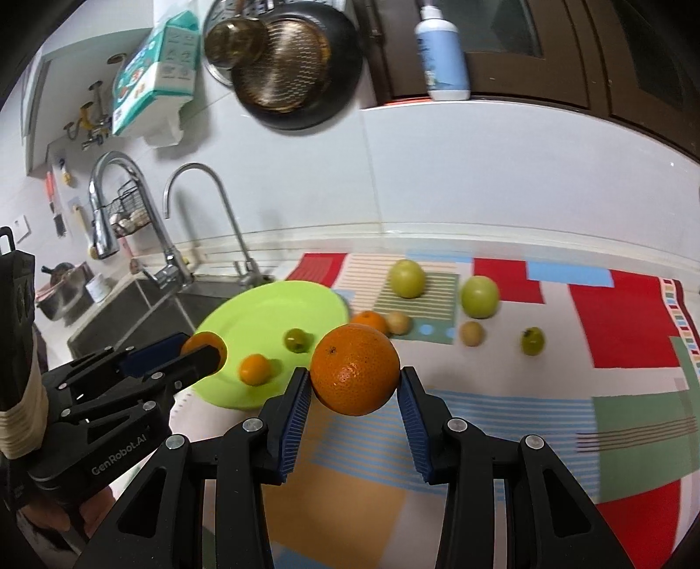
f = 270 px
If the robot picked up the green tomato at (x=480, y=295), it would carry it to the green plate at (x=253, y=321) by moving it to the left in the frame.
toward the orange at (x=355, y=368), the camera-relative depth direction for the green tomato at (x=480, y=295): closer
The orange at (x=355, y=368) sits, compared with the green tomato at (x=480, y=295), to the left in the photo.
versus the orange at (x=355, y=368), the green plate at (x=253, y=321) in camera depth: farther
